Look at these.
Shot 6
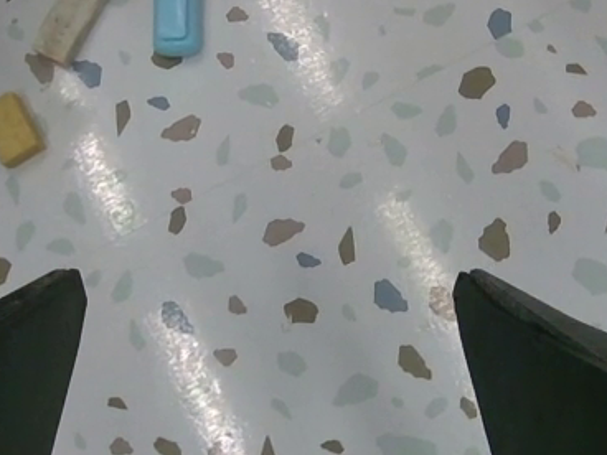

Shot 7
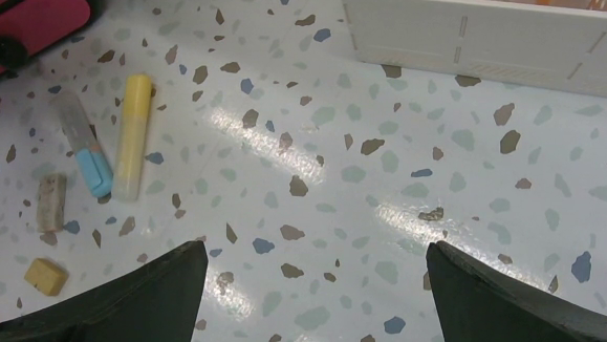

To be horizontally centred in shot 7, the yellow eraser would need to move right.
